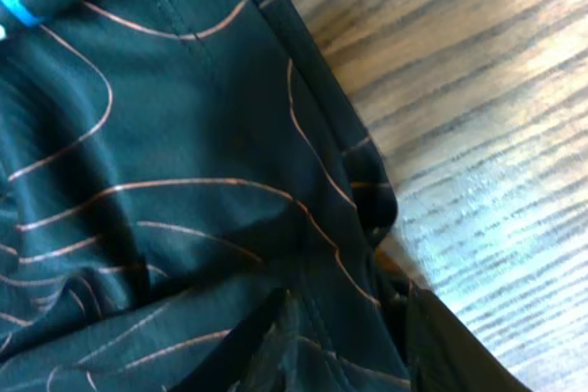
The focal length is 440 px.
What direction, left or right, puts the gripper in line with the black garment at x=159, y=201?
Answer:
left
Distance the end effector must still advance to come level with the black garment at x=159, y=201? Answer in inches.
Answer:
1.0 inches
